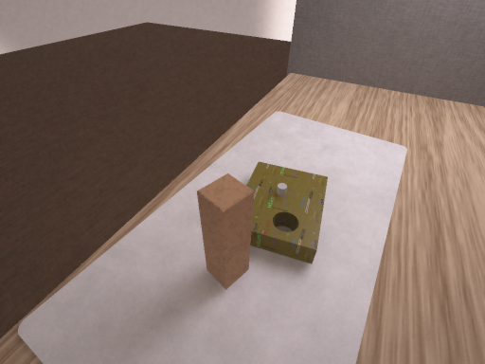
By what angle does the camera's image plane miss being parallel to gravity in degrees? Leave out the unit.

41

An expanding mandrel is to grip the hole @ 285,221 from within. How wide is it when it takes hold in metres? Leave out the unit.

0.031

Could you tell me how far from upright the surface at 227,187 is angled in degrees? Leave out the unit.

90

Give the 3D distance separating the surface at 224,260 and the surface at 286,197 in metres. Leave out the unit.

0.136

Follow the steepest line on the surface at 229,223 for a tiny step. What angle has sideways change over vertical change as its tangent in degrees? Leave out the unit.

0

